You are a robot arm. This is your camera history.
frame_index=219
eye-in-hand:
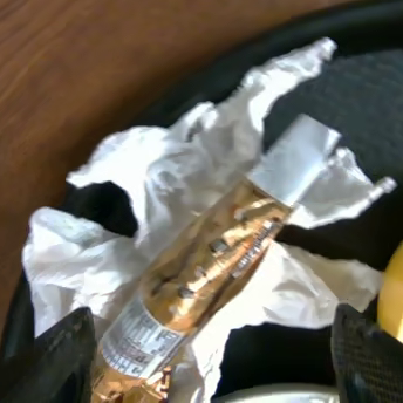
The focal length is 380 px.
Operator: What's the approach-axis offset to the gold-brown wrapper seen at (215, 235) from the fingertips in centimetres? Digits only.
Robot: 2.9
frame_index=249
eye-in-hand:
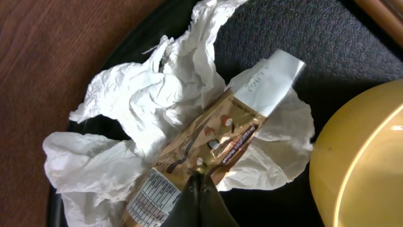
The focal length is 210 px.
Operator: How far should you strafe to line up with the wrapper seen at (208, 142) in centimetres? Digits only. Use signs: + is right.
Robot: +0.3
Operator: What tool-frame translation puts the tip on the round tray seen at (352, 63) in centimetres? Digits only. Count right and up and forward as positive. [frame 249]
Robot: [+8.7, +4.7, +4.6]
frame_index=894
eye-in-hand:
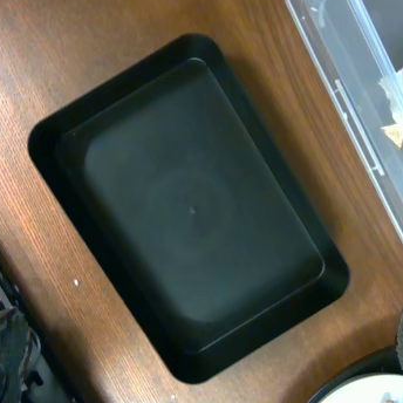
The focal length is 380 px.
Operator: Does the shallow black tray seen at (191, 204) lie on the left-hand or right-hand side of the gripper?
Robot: left
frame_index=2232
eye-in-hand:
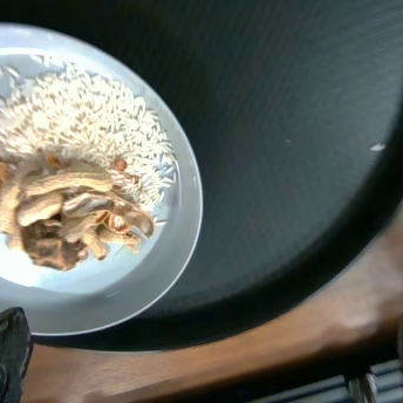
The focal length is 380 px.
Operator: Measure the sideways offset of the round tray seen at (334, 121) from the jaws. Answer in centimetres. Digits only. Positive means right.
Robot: +7.1
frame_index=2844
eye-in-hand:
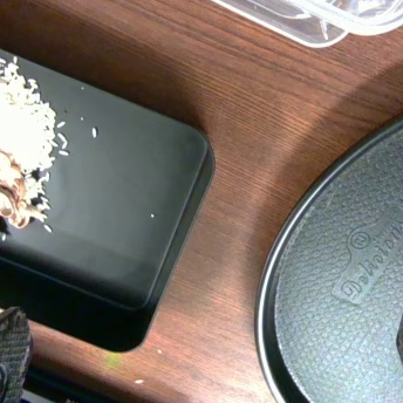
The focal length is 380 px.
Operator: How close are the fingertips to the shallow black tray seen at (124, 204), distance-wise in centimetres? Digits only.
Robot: 20.8
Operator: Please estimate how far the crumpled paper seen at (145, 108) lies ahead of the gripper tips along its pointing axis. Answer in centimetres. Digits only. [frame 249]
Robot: 1.8
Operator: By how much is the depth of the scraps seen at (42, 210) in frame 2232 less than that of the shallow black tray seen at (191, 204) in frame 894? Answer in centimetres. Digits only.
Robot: 16.4
